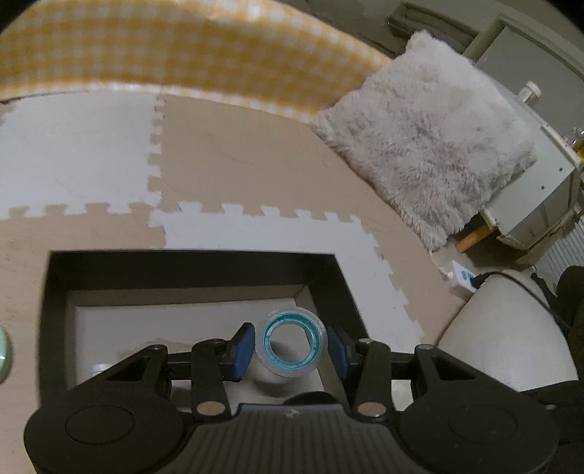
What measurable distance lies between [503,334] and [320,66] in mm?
515

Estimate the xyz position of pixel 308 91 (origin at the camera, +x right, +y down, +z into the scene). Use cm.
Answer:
(3.5, -34.8, 46.0)

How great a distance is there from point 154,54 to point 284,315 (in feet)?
1.465

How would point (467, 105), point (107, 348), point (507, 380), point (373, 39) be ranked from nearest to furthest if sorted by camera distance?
point (107, 348) < point (507, 380) < point (467, 105) < point (373, 39)

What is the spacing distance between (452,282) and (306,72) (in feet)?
1.528

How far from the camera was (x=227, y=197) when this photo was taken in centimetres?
29.4

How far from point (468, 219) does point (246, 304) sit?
46.2 centimetres

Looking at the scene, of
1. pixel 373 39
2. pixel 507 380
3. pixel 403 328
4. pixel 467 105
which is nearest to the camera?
pixel 507 380

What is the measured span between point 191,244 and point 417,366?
8.35 inches

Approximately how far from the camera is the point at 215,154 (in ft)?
1.080

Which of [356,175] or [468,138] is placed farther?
[356,175]

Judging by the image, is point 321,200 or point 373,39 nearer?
point 321,200

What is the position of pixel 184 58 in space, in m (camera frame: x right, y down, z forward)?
(-0.173, -0.339, 0.322)

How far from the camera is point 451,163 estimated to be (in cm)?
38.4

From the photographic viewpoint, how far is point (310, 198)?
365 millimetres

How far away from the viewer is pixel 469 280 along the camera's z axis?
43.3 centimetres

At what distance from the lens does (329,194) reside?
396 mm

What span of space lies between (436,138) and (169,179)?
16.36 inches

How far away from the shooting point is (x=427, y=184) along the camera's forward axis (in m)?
0.415

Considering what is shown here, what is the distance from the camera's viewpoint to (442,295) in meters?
0.397

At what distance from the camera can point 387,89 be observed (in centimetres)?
41.1

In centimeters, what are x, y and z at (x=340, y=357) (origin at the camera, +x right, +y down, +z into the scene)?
(2.2, 4.1, 11.6)

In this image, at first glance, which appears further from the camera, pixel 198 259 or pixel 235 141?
pixel 235 141
